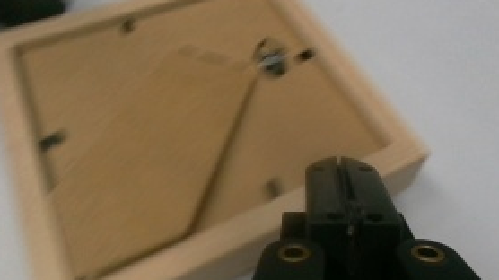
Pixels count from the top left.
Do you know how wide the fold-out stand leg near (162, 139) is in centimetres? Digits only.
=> 6
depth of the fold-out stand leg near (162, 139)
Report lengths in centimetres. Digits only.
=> 12
